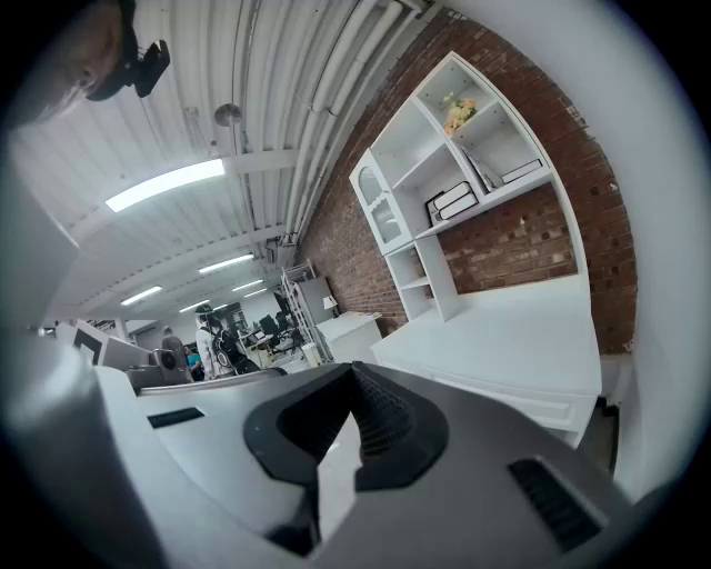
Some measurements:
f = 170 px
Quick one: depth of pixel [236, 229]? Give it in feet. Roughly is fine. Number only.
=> 9
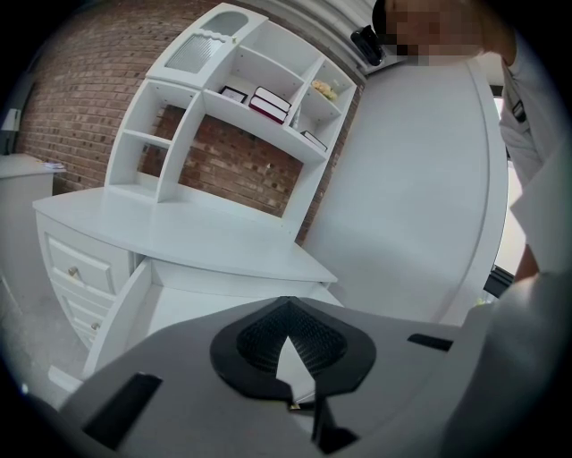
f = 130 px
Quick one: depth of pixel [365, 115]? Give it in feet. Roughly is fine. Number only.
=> 3
